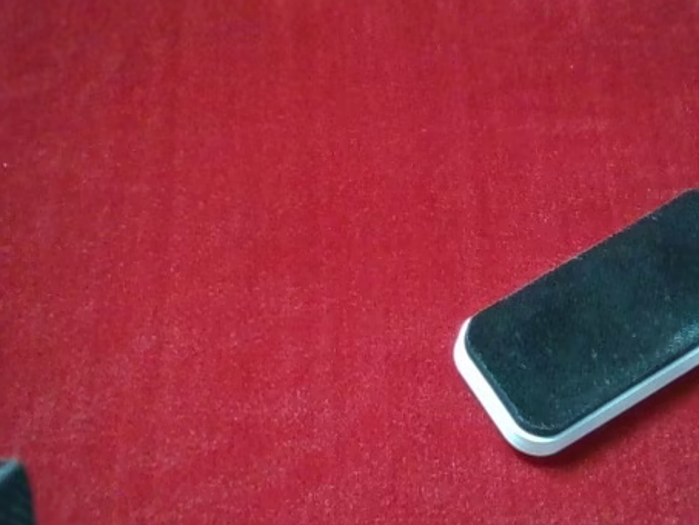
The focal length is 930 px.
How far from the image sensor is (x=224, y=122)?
0.430m

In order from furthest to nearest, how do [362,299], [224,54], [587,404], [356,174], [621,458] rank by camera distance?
[224,54] → [356,174] → [362,299] → [621,458] → [587,404]

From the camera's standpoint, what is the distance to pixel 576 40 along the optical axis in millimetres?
447

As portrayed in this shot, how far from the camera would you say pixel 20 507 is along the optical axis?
106 millimetres

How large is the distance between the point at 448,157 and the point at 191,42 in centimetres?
13.5

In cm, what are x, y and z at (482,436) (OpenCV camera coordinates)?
(5.2, 6.8, 36.2)

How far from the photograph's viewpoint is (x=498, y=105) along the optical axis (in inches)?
17.00

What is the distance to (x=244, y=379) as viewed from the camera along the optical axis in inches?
14.76

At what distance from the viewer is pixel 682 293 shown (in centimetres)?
35.3

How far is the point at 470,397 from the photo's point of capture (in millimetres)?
369

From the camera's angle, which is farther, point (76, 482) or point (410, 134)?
point (410, 134)

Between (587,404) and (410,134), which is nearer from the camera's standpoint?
(587,404)

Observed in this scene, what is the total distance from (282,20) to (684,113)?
194mm

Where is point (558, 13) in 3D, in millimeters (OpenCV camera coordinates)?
(101, -121, 454)

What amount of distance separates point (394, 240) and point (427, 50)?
4.06 inches

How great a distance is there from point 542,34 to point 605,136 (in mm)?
62

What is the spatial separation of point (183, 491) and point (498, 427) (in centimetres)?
12.2

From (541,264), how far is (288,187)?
115mm

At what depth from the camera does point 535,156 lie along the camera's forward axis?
0.419 meters

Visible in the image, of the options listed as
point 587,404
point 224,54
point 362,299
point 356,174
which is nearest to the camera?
point 587,404

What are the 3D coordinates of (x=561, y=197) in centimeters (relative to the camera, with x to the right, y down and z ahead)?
(9.3, -2.9, 40.9)

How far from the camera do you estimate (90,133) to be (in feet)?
1.407

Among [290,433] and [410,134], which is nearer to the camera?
[290,433]
